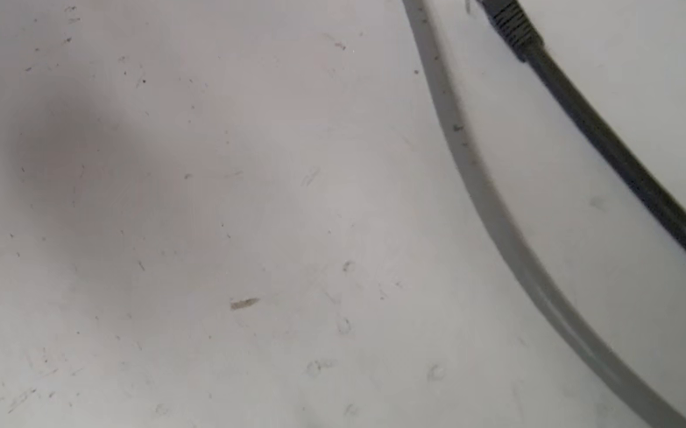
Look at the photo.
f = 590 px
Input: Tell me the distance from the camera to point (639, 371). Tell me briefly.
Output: Approximately 160 mm.
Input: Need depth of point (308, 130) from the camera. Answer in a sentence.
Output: Its depth is about 208 mm.
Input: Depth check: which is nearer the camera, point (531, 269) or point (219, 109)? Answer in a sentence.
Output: Point (531, 269) is nearer.
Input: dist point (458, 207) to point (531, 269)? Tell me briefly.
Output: Approximately 27 mm.
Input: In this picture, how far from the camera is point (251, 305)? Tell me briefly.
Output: 170 mm, roughly.
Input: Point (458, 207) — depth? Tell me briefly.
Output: 190 mm, roughly.
